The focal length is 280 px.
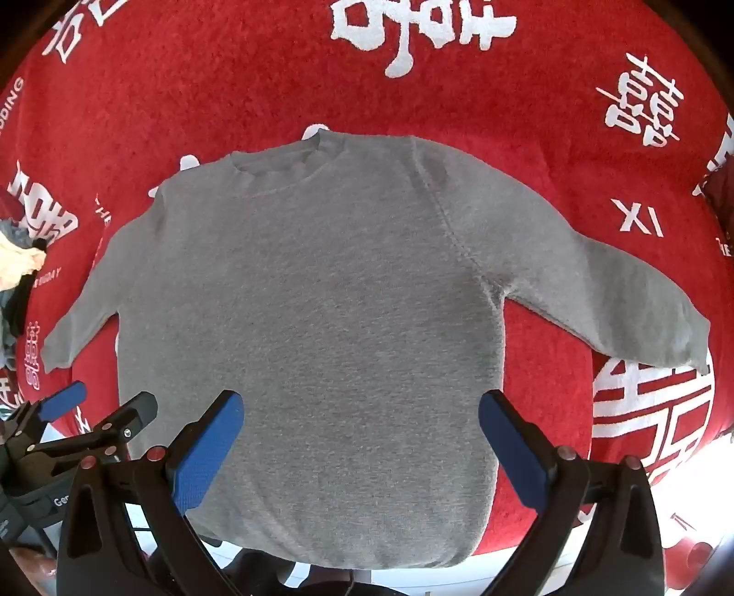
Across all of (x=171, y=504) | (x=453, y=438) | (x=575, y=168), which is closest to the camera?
(x=171, y=504)

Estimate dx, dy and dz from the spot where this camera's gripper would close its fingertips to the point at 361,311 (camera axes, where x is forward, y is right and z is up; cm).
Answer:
(8.7, 0.1, 3.7)

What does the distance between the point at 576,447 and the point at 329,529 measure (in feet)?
0.781

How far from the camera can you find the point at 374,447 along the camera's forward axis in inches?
7.58

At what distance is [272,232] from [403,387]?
0.174m

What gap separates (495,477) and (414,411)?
91 mm

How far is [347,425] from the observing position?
19.8cm

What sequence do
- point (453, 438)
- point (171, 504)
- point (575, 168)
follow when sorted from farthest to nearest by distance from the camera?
point (575, 168)
point (453, 438)
point (171, 504)

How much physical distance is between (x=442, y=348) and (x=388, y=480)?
4.28 inches

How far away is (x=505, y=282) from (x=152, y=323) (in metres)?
0.322

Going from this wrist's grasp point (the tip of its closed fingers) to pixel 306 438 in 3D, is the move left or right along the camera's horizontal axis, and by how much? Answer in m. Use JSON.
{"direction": "left", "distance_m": 0.040}

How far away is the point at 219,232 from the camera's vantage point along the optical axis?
0.807ft

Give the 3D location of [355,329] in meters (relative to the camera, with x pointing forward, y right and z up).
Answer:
(0.214, -0.003, -0.014)

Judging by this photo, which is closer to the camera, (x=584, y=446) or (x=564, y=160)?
(x=584, y=446)

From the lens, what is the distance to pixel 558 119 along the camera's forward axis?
229 mm

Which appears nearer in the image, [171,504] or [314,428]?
[171,504]

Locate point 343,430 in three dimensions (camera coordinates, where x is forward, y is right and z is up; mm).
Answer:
(197, -12, -88)

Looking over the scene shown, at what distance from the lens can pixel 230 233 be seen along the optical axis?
0.245m

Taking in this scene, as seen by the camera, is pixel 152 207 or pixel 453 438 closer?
pixel 453 438

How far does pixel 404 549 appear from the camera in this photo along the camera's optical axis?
0.168 metres

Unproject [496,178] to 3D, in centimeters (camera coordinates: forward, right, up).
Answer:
(24.0, 14.0, 13.6)

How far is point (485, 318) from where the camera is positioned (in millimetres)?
206

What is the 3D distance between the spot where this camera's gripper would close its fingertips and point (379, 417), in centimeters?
8.2

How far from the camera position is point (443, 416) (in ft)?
0.633

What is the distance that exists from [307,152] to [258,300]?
17.8 centimetres

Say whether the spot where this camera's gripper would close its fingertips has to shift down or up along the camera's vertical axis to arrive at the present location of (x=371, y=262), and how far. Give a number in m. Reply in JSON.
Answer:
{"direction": "up", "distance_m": 0.076}

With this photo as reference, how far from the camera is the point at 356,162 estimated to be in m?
0.256
